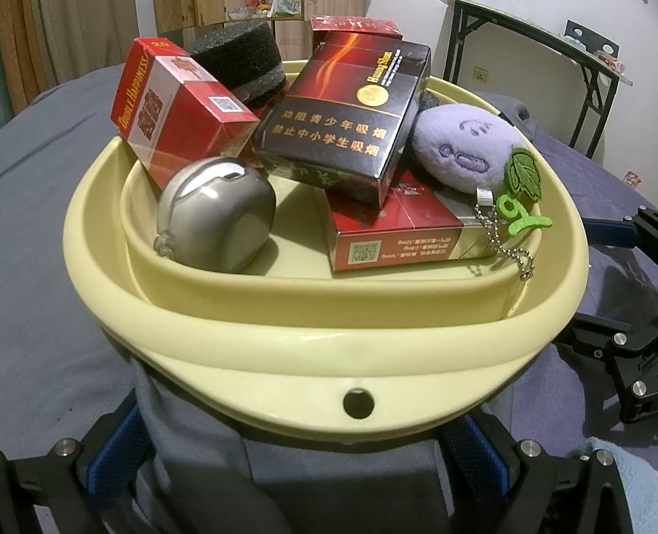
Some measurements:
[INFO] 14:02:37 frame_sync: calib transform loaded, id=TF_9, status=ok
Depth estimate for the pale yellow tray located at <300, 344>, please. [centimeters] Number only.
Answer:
6.7
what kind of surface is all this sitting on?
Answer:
It's resting on a soft, wrinkled grey-blue fabric, like bedding.
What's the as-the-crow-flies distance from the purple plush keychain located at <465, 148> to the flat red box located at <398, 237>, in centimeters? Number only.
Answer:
5.3
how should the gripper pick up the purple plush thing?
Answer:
Gently, by its soft body, not the chain.
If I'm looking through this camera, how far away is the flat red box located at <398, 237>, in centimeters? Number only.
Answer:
12.2
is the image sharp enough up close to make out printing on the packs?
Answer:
Yes, the nearby packs are in good enough focus to make out much of their printing.
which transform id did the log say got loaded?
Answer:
The log says the loaded transform id is TF_9.
